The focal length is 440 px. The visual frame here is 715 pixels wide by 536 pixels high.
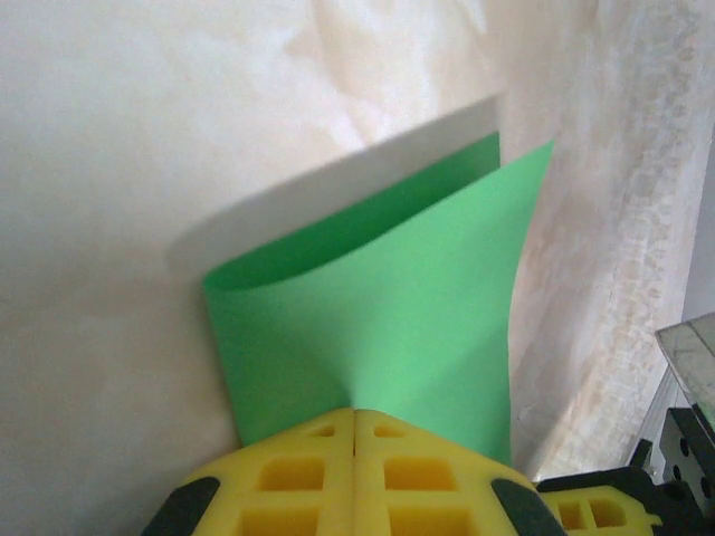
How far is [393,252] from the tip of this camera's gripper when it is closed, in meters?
0.039

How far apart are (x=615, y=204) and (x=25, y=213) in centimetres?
24.5

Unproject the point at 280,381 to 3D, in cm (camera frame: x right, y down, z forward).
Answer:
(-1.3, 2.0, 8.0)

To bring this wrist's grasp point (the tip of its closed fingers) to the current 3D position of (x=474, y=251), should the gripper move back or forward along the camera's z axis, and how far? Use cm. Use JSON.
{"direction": "forward", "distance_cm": 2.7}

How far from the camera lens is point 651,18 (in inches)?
8.36

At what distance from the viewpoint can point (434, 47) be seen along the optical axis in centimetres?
9.6

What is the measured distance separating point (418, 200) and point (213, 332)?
56 millimetres

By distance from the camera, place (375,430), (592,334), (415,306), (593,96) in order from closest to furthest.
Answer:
(375,430)
(415,306)
(593,96)
(592,334)

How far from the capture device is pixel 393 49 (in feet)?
0.285

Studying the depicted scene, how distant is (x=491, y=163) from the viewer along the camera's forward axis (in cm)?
12.2

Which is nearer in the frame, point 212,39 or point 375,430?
point 212,39

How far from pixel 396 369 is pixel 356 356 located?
0.015 m

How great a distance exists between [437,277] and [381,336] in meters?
0.023

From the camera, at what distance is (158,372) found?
0.063 metres

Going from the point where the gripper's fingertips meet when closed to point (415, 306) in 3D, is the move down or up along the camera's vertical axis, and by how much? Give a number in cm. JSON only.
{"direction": "up", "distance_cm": 2.6}

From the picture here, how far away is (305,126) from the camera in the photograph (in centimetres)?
7.5

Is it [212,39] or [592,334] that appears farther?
[592,334]

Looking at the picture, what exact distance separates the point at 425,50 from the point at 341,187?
3.8 centimetres

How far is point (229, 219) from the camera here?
0.221ft

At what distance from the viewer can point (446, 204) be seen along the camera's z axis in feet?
0.347

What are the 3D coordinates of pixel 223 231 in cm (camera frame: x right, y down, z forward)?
(-1.9, -0.6, 6.7)

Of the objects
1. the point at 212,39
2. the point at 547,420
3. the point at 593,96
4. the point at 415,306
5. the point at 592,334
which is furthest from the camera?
the point at 592,334

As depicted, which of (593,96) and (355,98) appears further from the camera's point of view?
(593,96)

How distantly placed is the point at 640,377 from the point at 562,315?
252 millimetres

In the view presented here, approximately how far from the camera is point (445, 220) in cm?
10.8

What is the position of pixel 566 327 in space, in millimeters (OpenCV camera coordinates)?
(99, 25, 199)

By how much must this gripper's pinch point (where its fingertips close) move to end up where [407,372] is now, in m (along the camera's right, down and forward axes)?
(0.013, -0.009, 0.015)
